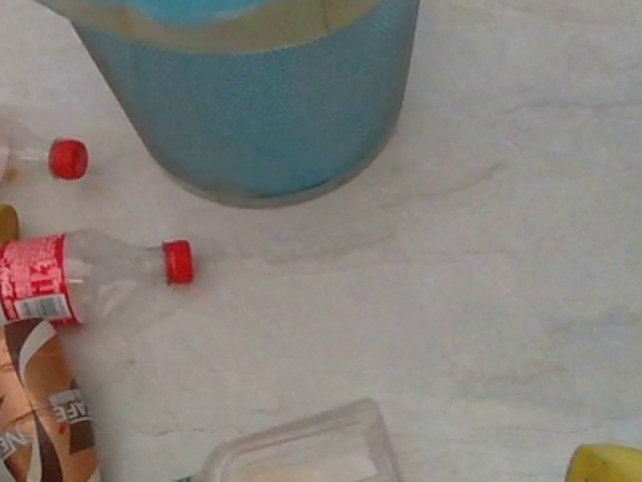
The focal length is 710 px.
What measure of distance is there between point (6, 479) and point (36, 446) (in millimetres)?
68

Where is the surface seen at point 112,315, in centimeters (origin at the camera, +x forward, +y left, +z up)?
(49.1, 14.8, -5.3)

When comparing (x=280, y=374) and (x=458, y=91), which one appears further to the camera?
(x=458, y=91)

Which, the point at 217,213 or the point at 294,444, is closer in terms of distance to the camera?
the point at 294,444

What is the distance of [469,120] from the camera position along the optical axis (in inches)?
21.67

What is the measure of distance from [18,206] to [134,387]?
0.597ft

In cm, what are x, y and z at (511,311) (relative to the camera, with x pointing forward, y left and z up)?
(48.2, -12.2, -4.5)

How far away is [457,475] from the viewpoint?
43.7cm

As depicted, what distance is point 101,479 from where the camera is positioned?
17.39 inches

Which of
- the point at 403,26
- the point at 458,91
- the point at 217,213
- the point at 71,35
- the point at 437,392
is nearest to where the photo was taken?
the point at 403,26

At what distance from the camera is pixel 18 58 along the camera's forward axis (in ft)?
1.99

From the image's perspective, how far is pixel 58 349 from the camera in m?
0.44

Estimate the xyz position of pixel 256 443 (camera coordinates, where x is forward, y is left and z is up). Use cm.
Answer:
(39.4, 3.6, -11.2)

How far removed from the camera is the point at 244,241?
0.51 m

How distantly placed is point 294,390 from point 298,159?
5.91 inches

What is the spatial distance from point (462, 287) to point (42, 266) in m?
0.28

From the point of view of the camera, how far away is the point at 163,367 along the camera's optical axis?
47.3 centimetres

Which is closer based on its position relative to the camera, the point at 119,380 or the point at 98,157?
the point at 119,380

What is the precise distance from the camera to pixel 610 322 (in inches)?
18.73

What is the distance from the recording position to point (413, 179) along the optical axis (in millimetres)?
529

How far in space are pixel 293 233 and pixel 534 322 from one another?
0.17m

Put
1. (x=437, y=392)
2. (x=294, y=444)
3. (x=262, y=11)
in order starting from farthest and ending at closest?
(x=437, y=392)
(x=294, y=444)
(x=262, y=11)

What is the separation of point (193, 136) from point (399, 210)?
0.530 ft
